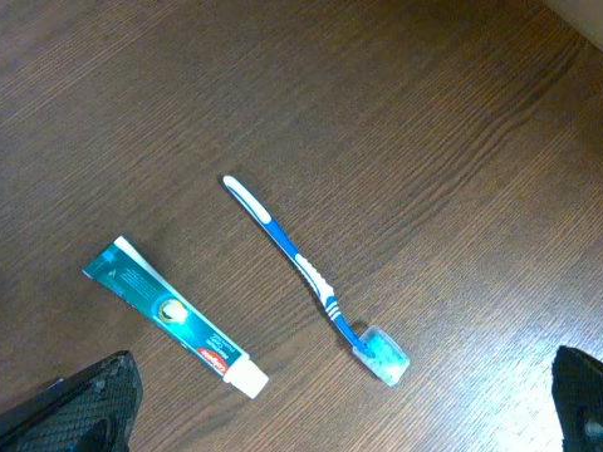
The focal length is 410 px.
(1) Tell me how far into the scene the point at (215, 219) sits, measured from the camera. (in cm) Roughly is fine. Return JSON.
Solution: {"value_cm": 31}
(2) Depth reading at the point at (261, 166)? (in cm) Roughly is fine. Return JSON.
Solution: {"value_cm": 32}
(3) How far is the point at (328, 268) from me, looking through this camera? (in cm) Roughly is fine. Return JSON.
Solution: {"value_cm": 30}
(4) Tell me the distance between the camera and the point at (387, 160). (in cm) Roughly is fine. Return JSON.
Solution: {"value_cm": 32}
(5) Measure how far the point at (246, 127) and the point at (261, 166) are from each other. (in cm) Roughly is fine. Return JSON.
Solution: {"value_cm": 4}
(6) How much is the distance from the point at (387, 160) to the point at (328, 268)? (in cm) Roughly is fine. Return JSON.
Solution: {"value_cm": 10}
